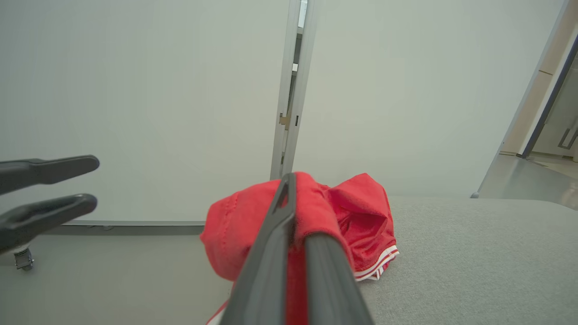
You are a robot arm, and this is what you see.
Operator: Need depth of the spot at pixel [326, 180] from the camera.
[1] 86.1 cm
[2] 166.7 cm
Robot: 1
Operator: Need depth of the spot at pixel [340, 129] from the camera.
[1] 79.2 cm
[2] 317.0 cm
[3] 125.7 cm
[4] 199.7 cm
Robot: 1
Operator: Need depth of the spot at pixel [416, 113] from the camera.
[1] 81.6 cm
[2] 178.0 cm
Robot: 1
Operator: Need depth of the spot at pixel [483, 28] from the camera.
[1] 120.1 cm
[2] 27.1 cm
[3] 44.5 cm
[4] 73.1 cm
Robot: 4
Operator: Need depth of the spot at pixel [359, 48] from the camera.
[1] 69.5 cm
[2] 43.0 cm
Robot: 1
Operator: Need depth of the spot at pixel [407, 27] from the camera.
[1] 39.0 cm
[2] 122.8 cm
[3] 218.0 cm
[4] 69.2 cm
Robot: 4
